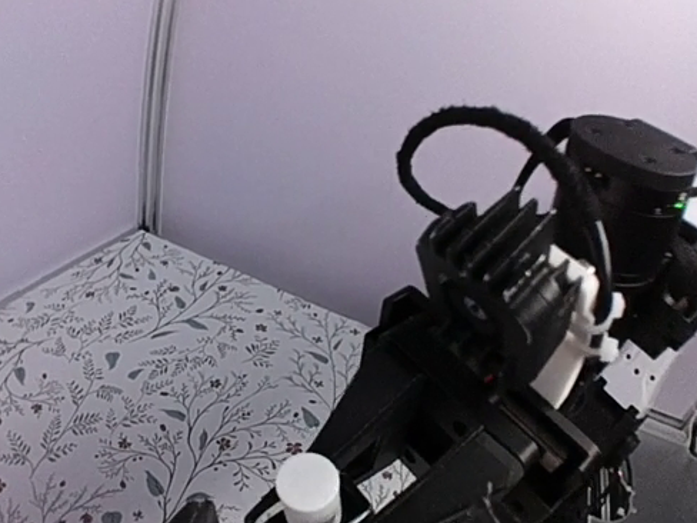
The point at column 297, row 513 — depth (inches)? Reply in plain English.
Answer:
The distance from the camera to the point at column 297, row 513 is 4.3 in.
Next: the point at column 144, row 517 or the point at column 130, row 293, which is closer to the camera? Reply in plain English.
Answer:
In the comparison between the point at column 144, row 517 and the point at column 130, row 293, the closer to the camera is the point at column 144, row 517.
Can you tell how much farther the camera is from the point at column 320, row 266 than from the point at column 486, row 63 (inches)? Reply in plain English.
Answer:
Subtracting the depth of the point at column 486, row 63 from that of the point at column 320, row 266 gives 7.9 in.
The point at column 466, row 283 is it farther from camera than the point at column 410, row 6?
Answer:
No
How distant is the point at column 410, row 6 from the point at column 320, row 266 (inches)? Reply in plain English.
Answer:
The segment joining the point at column 320, row 266 and the point at column 410, row 6 has a length of 16.3 in.
